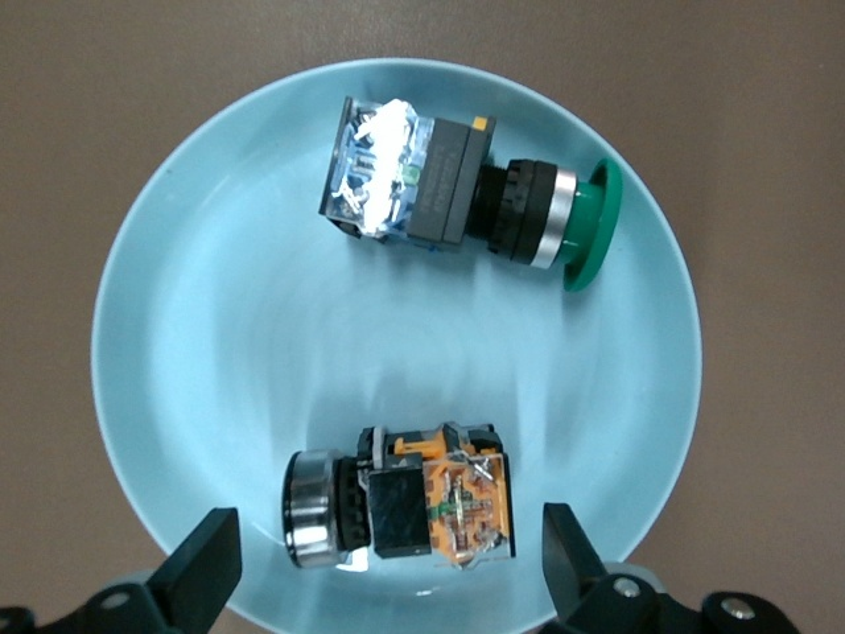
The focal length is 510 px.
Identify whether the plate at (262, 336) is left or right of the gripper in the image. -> To line up with the plate, the gripper must shift left.
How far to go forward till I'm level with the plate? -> Along where the gripper points, the separation between its tips and the plate is 1.2 centimeters.
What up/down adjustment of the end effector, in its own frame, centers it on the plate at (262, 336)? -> For the arm to point straight at the plate at (262, 336), its up/down shift in the gripper frame is 5.7 centimeters up.
